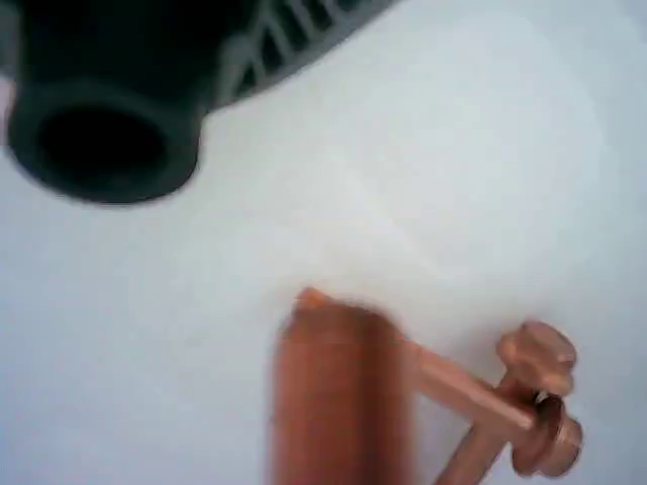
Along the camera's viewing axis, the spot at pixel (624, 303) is 19 centimetres out.
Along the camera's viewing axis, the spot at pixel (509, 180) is 27 centimetres out.
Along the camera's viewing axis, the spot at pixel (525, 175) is 27 centimetres out.
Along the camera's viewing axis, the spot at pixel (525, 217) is 28 centimetres out.
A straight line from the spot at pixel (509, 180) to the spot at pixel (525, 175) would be 1 centimetre long.
